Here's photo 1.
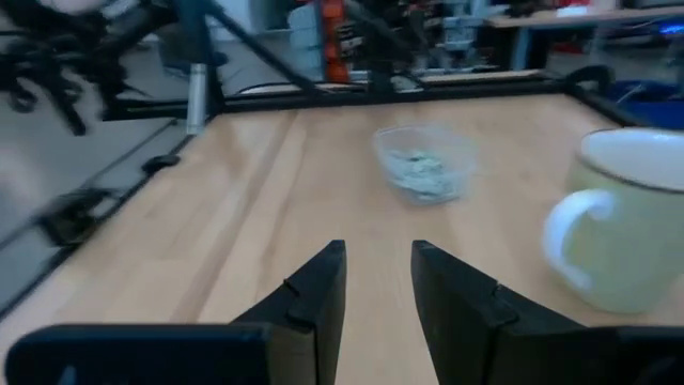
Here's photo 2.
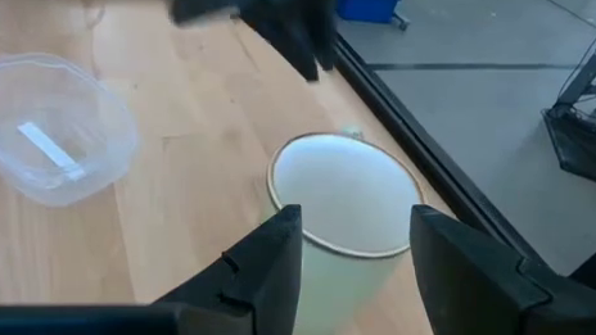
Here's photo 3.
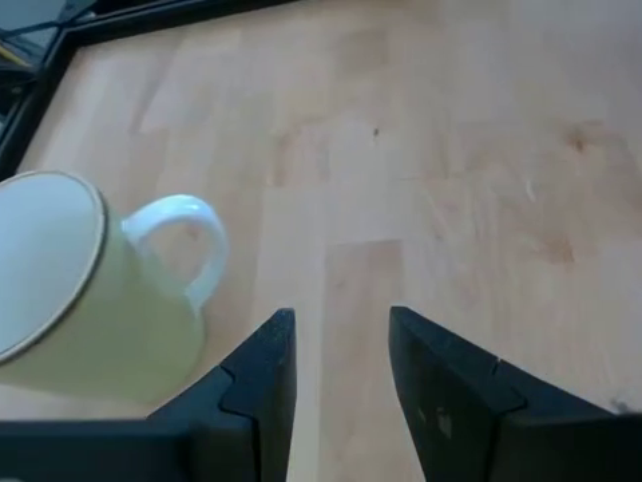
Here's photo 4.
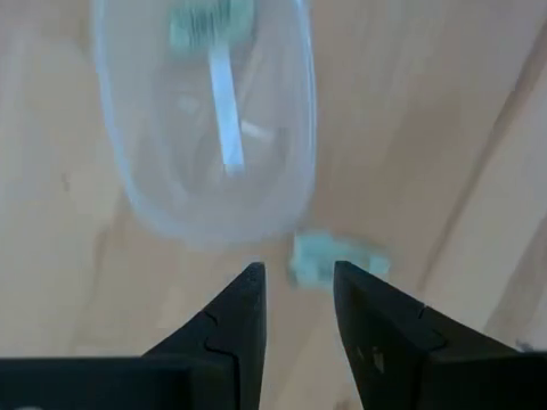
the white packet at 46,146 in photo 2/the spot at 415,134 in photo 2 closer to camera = the white packet at 46,146 in photo 2
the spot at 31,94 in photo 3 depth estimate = 429 millimetres
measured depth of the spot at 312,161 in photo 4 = 211 millimetres
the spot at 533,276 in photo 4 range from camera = 210 millimetres
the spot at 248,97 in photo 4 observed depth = 207 millimetres
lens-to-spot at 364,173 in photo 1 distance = 477 millimetres
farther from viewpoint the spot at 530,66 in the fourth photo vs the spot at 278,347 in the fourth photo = the spot at 278,347 in the fourth photo
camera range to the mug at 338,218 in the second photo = 216 millimetres
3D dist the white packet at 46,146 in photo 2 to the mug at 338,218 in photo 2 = 272 millimetres
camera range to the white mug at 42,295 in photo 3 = 159 millimetres
